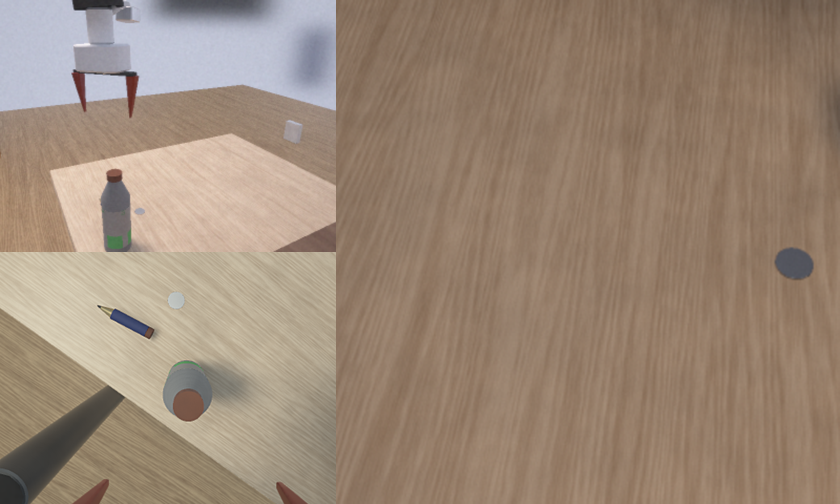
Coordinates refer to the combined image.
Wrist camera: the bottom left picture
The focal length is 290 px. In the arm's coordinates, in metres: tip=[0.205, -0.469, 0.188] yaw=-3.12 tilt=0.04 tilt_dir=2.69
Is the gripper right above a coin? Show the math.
Coin: pixel (176, 300)
Where the gripper would land: (188, 419)
Gap right in the image: about -0.015 m
Gap up in the image: about 0.129 m
Image right, in the arm's axes = (cos(yaw), sin(yaw)) = (cos(-3.12), sin(-3.12)) = (-1.000, -0.022)
Image up, in the arm's axes = (-sin(yaw), cos(yaw)) = (0.022, -1.000)
Move = gap right * image right + gap up * image up = -0.015 * (-1.000, -0.022) + 0.129 * (0.022, -1.000) = (0.018, -0.129) m
Goal = tip + move = (0.205, -0.469) + (0.018, -0.129) = (0.223, -0.598) m
Length of the move = sqrt(0.018^2 + (-0.129)^2) = 0.130 m
Lined up (within 0.02 m)? 0.130 >= 0.02, so no
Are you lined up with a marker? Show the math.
Marker: pixel (128, 321)
Where the gripper would land: (188, 419)
Gap right in the image: about -0.084 m
Gap up in the image: about 0.097 m
Image right, in the arm's axes = (cos(yaw), sin(yaw)) = (cos(-3.12), sin(-3.12)) = (-1.000, -0.022)
Image up, in the arm's axes = (-sin(yaw), cos(yaw)) = (0.022, -1.000)
Move = gap right * image right + gap up * image up = -0.084 * (-1.000, -0.022) + 0.097 * (0.022, -1.000) = (0.086, -0.095) m
Goal = tip + move = (0.205, -0.469) + (0.086, -0.095) = (0.291, -0.564) m
Length of the move = sqrt(0.086^2 + (-0.095)^2) = 0.128 m
Lined up (within 0.02 m)? 0.128 >= 0.02, so no
